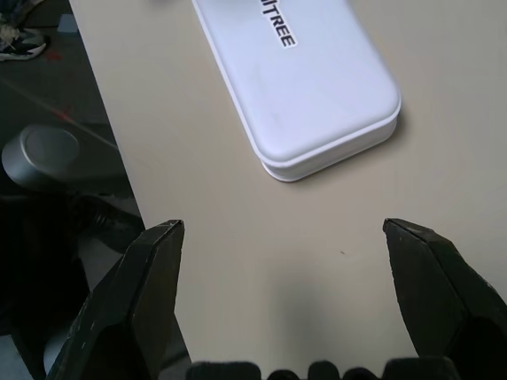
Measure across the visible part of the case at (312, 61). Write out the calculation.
Physical span ≈ 8.6 cm
Endpoints: (231, 96), (367, 38)
Apparent span = √((367 - 231)² + (96 - 38)²) = 148 px
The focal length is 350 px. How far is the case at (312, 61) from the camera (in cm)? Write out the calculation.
Depth = focal length · physical span / apparent span = 350 · 8.6 / 148 = 20.3 cm
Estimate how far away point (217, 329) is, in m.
0.199
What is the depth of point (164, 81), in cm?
24.8
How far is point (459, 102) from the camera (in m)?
0.199
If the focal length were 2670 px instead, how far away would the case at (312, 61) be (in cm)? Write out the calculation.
Depth = focal length · physical span / apparent span = 2670 · 8.6 / 148 = 155.1 cm
